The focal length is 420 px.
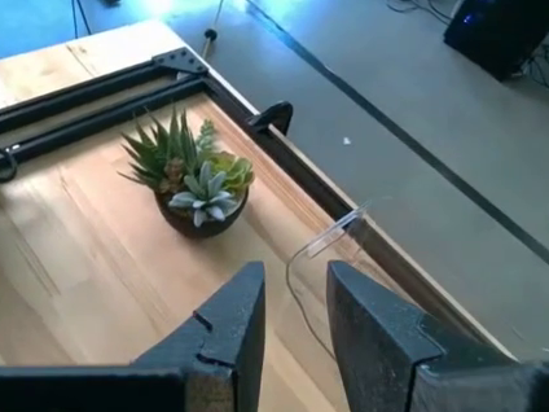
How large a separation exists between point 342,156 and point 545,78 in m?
1.761

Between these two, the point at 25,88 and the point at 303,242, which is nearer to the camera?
the point at 303,242

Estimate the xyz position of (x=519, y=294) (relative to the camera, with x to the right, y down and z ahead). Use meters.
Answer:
(0.958, 0.347, 1.666)

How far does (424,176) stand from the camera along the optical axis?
6.375 feet

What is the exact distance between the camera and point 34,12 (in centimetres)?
201.5

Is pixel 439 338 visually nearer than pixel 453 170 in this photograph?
Yes

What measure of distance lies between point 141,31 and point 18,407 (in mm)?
725

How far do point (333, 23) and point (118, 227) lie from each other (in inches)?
96.53

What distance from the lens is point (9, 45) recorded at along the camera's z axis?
1835 mm

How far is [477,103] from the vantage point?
239.4 cm

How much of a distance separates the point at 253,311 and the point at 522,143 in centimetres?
258.0

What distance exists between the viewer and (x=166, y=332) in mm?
411

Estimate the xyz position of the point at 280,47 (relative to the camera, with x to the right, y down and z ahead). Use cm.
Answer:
(3.0, -87.2, 230.9)

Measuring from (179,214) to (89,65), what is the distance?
1.051ft

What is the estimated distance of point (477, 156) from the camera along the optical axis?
211.3cm

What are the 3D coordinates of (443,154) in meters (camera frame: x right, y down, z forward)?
(0.818, -0.248, 2.063)

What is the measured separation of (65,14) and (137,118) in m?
1.916

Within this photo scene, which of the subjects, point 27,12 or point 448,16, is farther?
point 448,16

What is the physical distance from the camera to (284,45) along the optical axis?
2.324 metres

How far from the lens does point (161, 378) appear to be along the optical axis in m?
0.034

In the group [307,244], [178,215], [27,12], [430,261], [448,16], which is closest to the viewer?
[178,215]

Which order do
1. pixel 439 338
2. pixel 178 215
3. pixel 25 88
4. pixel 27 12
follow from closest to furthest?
pixel 439 338
pixel 178 215
pixel 25 88
pixel 27 12

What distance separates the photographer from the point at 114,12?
7.128 feet
